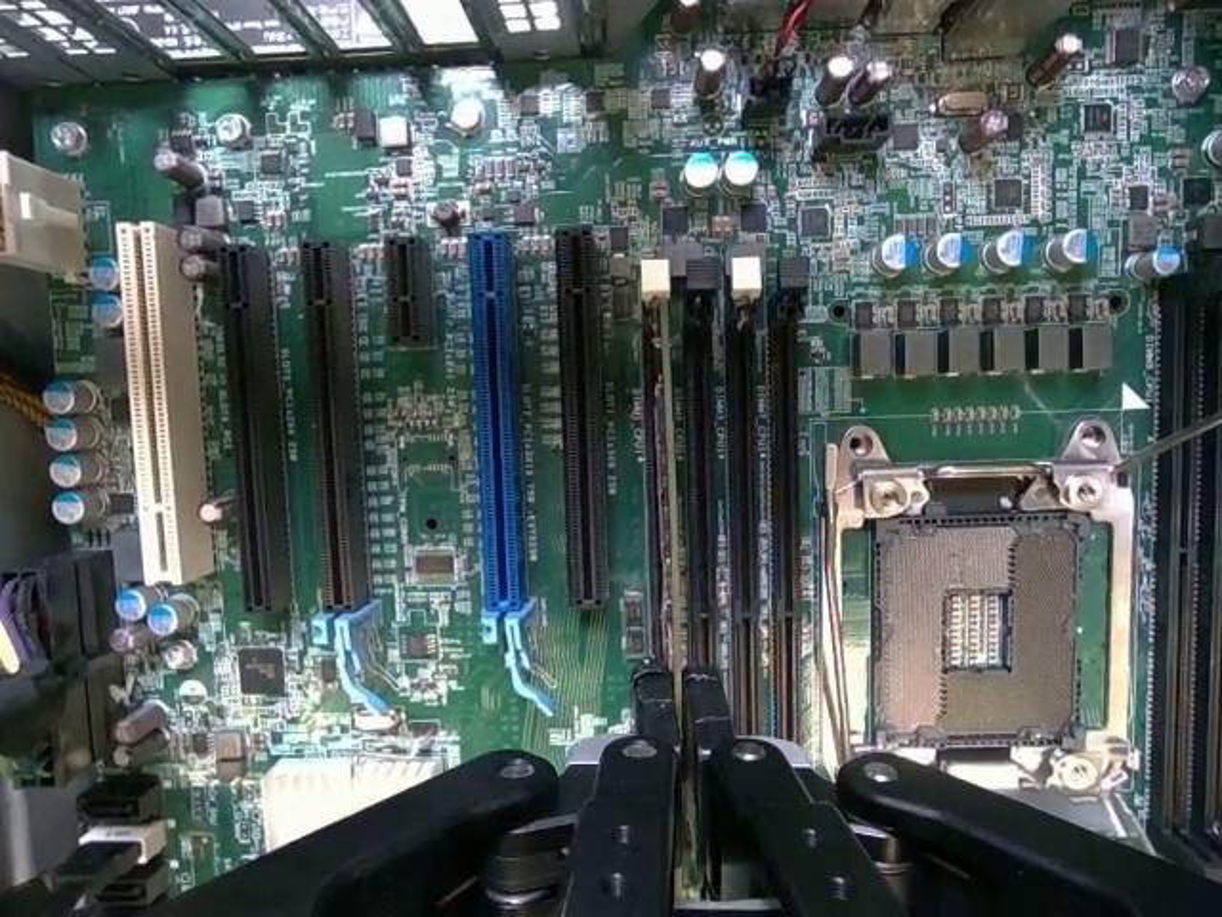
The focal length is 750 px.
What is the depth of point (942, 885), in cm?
9.2
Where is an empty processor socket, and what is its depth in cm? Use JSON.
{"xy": [984, 619], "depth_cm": 18.4}
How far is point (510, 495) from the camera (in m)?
0.178
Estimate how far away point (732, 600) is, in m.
0.185
